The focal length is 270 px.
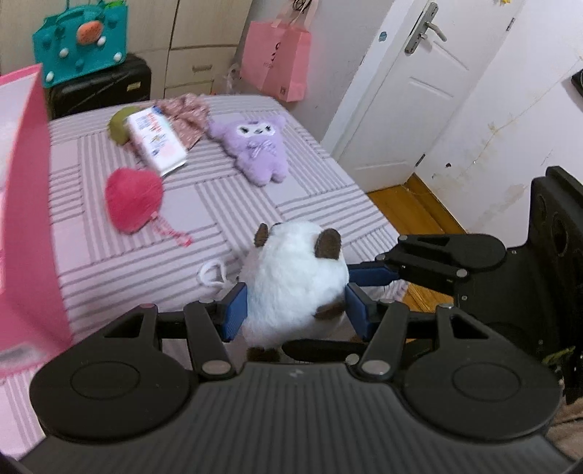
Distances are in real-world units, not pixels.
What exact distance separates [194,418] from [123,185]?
0.689 feet

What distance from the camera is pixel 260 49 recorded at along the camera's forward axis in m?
0.840

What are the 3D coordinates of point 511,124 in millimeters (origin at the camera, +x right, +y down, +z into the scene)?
(1180, -548, 1046)

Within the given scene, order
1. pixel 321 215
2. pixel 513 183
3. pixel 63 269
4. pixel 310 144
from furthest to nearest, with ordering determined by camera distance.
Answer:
1. pixel 513 183
2. pixel 310 144
3. pixel 321 215
4. pixel 63 269

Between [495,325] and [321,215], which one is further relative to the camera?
[321,215]

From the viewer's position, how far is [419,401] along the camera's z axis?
0.042 metres

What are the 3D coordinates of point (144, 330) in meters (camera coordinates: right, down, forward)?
(-0.048, 0.034, 0.073)

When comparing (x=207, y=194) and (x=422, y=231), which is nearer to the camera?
(x=207, y=194)

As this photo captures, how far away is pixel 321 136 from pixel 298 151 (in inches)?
22.00

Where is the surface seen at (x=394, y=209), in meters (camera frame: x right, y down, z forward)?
(0.577, -0.094, 1.482)

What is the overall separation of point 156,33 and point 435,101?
1.213m

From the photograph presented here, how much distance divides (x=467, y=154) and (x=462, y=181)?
167 millimetres

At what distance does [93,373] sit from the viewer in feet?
0.144

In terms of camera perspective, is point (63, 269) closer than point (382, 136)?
Yes

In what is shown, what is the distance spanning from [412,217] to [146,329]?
5.286 feet

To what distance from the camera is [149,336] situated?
0.070 m

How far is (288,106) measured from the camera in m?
0.938

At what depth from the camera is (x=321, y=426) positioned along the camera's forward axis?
39 mm

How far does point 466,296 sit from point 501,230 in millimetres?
1606

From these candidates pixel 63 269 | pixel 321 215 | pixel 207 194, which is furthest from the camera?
pixel 321 215

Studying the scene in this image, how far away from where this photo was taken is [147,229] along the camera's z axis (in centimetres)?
22.0

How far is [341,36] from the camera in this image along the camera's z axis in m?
0.674

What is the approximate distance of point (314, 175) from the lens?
35.4 centimetres
